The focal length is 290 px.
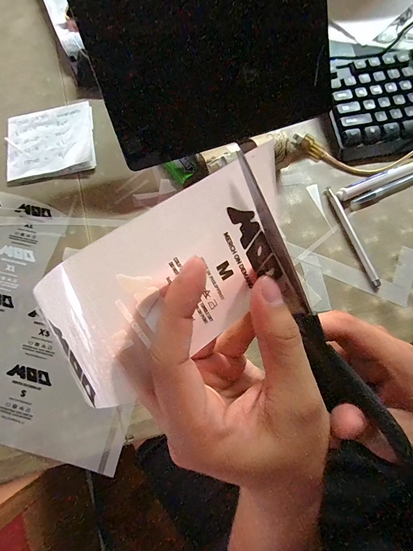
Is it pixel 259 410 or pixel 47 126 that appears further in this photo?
pixel 47 126

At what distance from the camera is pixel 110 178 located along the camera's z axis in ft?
1.18

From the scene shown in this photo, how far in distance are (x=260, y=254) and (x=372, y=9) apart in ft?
1.76

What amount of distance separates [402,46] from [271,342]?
1.679 feet

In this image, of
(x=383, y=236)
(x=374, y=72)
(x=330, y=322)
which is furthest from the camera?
(x=374, y=72)

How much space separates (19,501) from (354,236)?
31.37 inches

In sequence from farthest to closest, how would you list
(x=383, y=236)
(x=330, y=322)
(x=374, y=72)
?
(x=374, y=72)
(x=383, y=236)
(x=330, y=322)

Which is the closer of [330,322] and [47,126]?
[330,322]

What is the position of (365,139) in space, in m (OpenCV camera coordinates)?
(0.196, -0.168, 0.360)

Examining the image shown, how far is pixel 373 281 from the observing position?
320 millimetres

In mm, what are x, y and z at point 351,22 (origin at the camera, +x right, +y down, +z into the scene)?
(212, -369, 428)

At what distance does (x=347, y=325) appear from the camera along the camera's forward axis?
6.41 inches

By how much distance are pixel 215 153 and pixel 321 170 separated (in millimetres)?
145

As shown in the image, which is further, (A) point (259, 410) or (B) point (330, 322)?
(B) point (330, 322)

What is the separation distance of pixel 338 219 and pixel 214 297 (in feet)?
0.90

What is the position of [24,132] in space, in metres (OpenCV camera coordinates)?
(-0.230, -0.180, 0.371)

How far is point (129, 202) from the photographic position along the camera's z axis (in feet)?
1.15

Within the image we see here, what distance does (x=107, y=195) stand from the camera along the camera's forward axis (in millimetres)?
351

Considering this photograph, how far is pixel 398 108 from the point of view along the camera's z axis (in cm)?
36.5

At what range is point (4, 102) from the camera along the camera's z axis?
0.39 m

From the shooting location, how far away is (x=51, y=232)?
1.107 feet

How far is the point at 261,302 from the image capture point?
12.9 cm

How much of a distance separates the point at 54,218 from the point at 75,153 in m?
0.08
